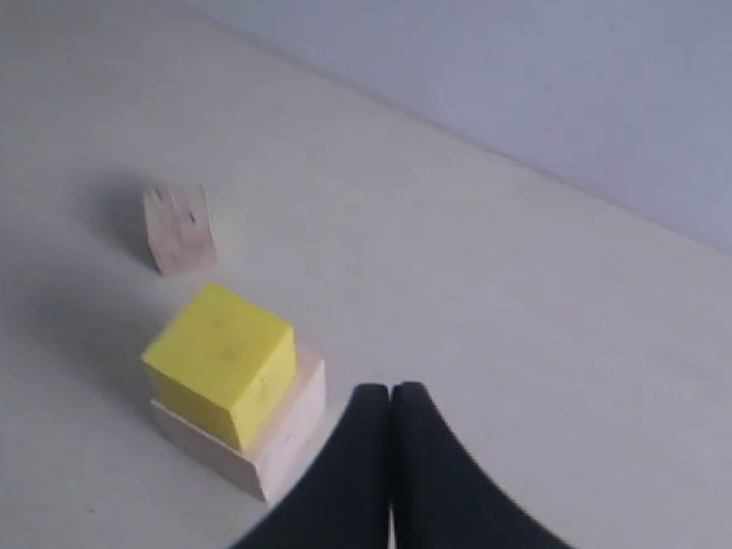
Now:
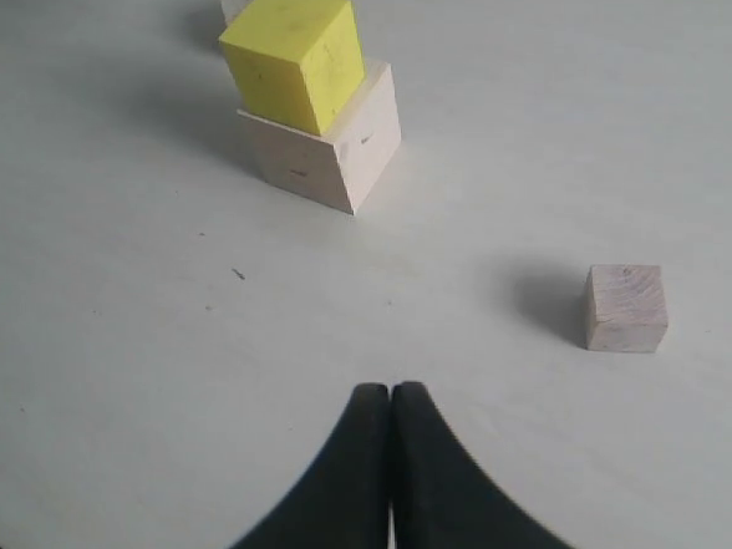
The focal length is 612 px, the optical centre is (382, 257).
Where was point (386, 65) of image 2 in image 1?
[319, 361]
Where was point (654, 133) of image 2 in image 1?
[575, 436]
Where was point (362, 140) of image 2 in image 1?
[285, 439]
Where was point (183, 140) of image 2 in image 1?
[82, 372]
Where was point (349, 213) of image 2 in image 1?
[261, 500]
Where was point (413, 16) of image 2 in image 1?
[350, 252]
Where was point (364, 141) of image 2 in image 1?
[286, 439]
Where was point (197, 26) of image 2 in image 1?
[118, 224]
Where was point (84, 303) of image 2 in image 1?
out of view
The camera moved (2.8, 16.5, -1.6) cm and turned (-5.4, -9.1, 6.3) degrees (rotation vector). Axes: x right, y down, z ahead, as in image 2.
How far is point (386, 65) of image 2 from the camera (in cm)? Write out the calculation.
Same point in image 1: (319, 361)
Lens distortion: small
With the camera's turn undone = (319, 361) rotated by (5.4, 9.1, -6.3) degrees = (425, 303)
Disparity in y = 303 - 65 = 238 px
Pixels from centre = 303 - 257 = 46 px
Depth = (focal length × move down - pixels from centre × move ahead) / disparity = (612 × 16.5 - 46 × (-1.6)) / 238 = (10098 - (-73.6)) / 238 = 10171.6 / 238 = 42.7 cm
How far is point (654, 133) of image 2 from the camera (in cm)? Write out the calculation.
Same point in image 1: (575, 436)
Lens distortion: small
With the camera's turn undone = (575, 436) rotated by (5.4, 9.1, -6.3) degrees = (699, 356)
Disparity in y = 356 - 133 = 223 px
Pixels from centre = 356 - 257 = 99 px
Depth = (focal length × move down - pixels from centre × move ahead) / disparity = (612 × 16.5 - 99 × (-1.6)) / 223 = (10098 - (-158.4)) / 223 = 10256.4 / 223 = 46.0 cm
